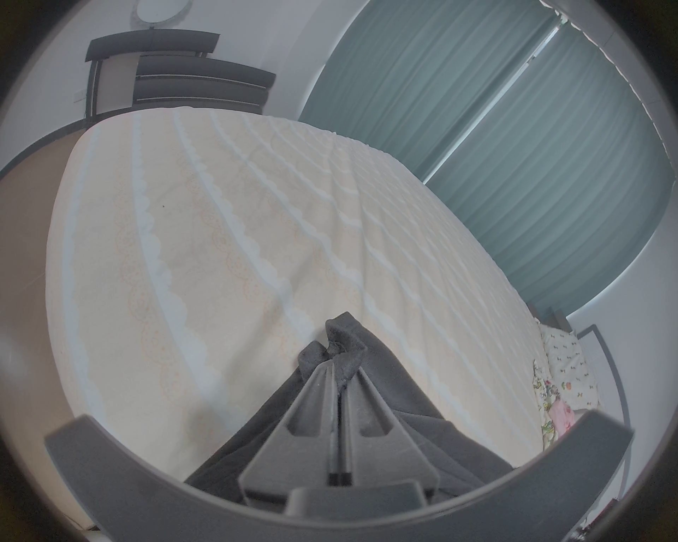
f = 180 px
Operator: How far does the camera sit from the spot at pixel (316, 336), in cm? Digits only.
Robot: 13.9
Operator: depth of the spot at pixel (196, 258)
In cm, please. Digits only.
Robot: 12.2
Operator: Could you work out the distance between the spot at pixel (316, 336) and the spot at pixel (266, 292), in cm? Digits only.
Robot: 5.3
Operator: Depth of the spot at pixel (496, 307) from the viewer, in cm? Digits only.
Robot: 43.9
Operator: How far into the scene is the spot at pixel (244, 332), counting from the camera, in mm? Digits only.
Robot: 113
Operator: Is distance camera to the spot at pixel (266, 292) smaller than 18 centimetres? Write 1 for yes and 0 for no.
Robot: 1
